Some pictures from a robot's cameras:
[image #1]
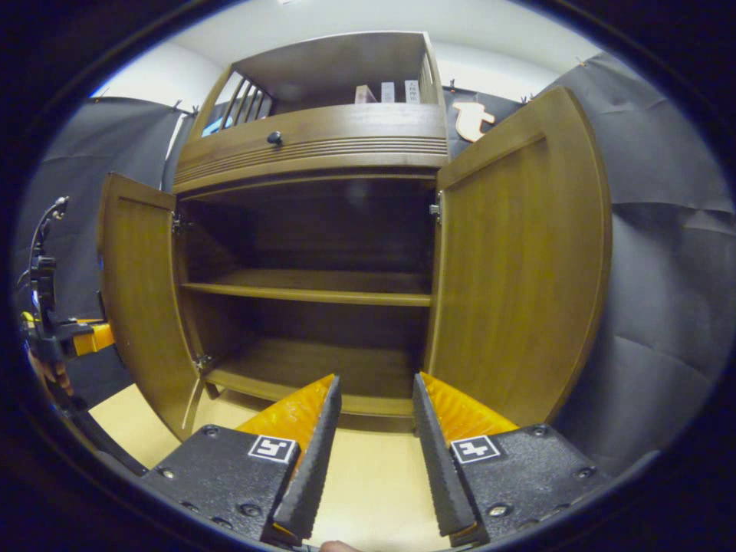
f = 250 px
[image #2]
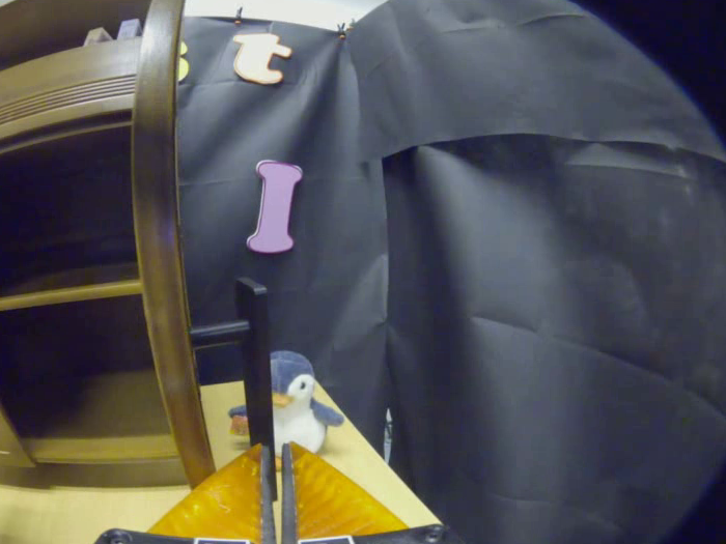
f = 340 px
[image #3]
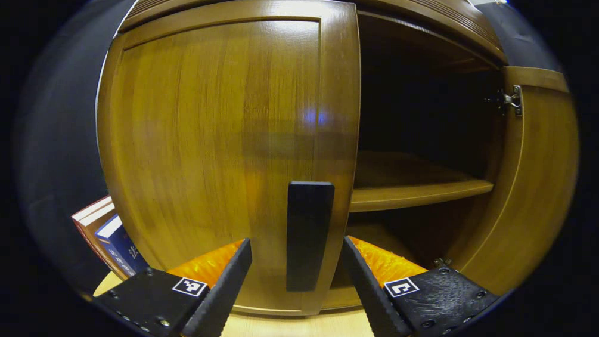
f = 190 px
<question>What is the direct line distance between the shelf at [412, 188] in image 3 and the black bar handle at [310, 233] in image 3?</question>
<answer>Approximately 12.3 cm</answer>
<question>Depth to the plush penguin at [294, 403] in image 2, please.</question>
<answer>Approximately 37.2 cm</answer>
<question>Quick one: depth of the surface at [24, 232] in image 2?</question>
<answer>Approximately 31.0 cm</answer>
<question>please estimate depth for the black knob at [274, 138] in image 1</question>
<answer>Approximately 26.0 cm</answer>
